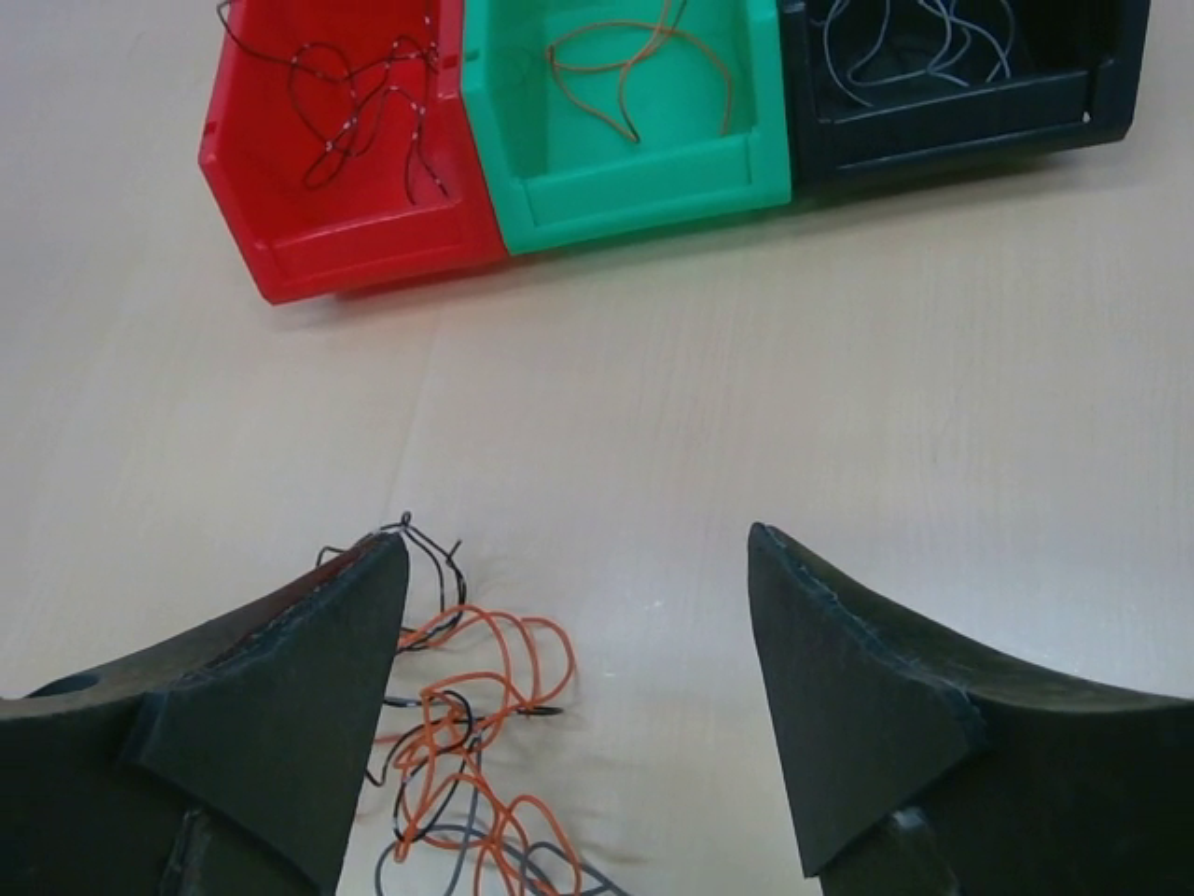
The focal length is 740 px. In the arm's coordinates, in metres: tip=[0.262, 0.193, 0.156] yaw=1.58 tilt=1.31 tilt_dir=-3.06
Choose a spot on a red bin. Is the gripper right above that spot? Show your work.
Red bin: at (280, 84)
Where the gripper would land: (686, 653)
Error right in the image ≈ -0.174 m
Error up in the image ≈ 0.270 m
Image right, in the arm's axes = (cos(yaw), sin(yaw)) = (cos(1.58), sin(1.58)) = (-0.009, 1.000)
Image up, in the arm's axes = (-sin(yaw), cos(yaw)) = (-1.000, -0.009)
Move = error right × image right + error up × image up = -0.174 × (-0.009, 1.000) + 0.270 × (-1.000, -0.009) = (-0.268, -0.176) m
Target = tip + move = (0.262, 0.193) + (-0.268, -0.176) = (-0.006, 0.017) m
Distance to move = √((-0.268)² + (-0.176)²) = 0.321 m
Lined up (within 0.02 m)? 0.321 ≥ 0.02, so no
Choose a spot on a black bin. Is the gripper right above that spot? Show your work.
Black bin: at (881, 129)
Where the gripper would land: (686, 653)
Error right in the image ≈ 0.093 m
Error up in the image ≈ 0.179 m
Image right, in the arm's axes = (cos(yaw), sin(yaw)) = (cos(1.58), sin(1.58)) = (-0.009, 1.000)
Image up, in the arm's axes = (-sin(yaw), cos(yaw)) = (-1.000, -0.009)
Move = error right × image right + error up × image up = 0.093 × (-0.009, 1.000) + 0.179 × (-1.000, -0.009) = (-0.180, 0.091) m
Target = tip + move = (0.262, 0.193) + (-0.180, 0.091) = (0.082, 0.284) m
Distance to move = √((-0.180)² + 0.091²) = 0.202 m
Lined up (within 0.02 m)? 0.202 ≥ 0.02, so no
